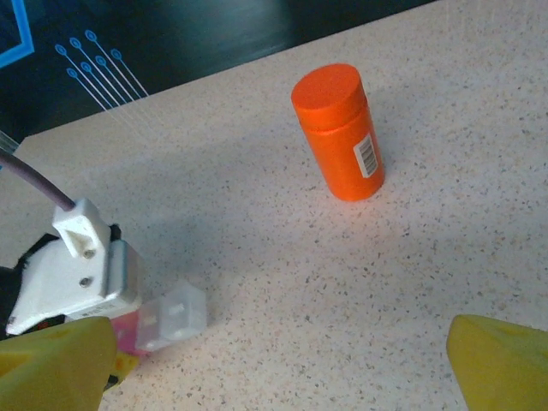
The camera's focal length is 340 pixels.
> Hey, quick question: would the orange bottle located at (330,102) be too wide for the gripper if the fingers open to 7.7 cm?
no
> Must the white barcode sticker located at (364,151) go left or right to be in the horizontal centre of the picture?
left
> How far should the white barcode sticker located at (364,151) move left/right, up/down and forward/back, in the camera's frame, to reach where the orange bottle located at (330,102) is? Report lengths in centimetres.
left by 3.2 cm, up by 2.8 cm and back by 3.4 cm
